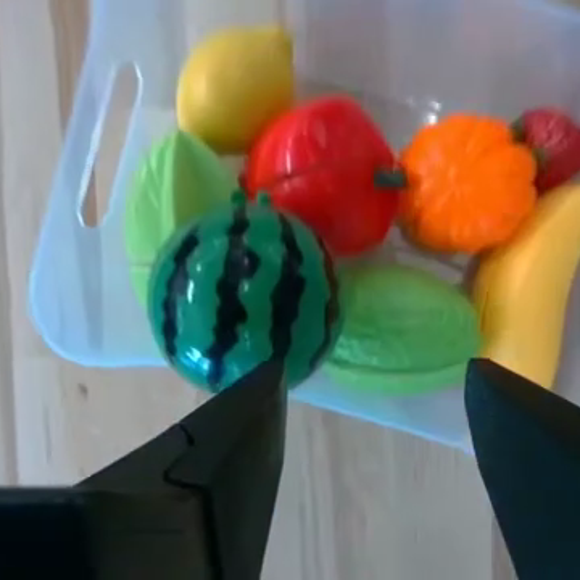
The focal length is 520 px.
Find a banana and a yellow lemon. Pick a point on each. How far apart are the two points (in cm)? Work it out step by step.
Banana: at (529, 282), depth ~ 18.8 cm
Yellow lemon: at (236, 81), depth ~ 19.0 cm
Offset across the image ~ 12.9 cm
Depth offset = 19.0 - 18.8 = 0.2 cm
Distance = sqrt(offset across the image**2 + depth offset**2) = sqrt(12.9**2 + 0.2**2) = 12.9 cm
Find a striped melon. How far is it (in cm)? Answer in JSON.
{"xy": [244, 290], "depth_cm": 14.3}
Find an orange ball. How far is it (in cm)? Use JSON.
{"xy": [468, 182], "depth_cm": 18.2}
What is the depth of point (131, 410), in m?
0.236
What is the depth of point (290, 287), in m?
0.146
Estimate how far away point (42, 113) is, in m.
0.220
